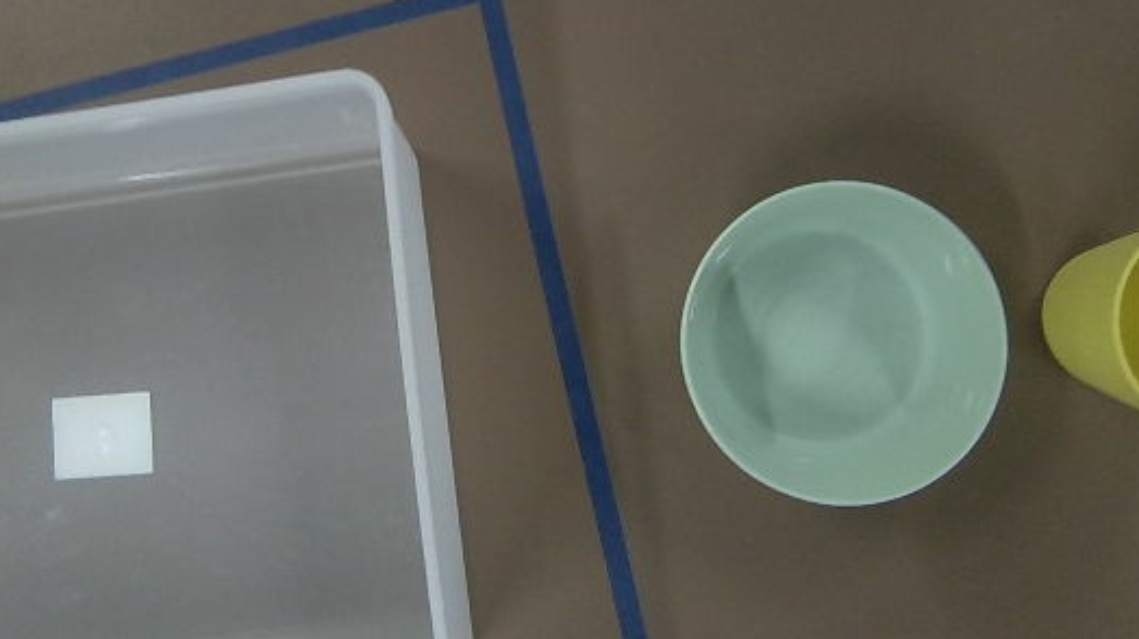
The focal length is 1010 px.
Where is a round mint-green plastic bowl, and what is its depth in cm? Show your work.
Pixel: (842, 327)
Endpoints: (730, 456), (958, 229)
Size in the image = sqrt((958 - 730)^2 + (456 - 229)^2) = 322 px
Real size: about 12.1 cm
Distance = focal length * real size / size in the image = 1010 * 12.1 / 322 = 38.0 cm
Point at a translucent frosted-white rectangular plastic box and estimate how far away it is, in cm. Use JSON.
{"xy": [238, 559], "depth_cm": 42.9}
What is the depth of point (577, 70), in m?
0.435
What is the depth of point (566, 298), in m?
0.428
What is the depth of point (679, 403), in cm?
42.1
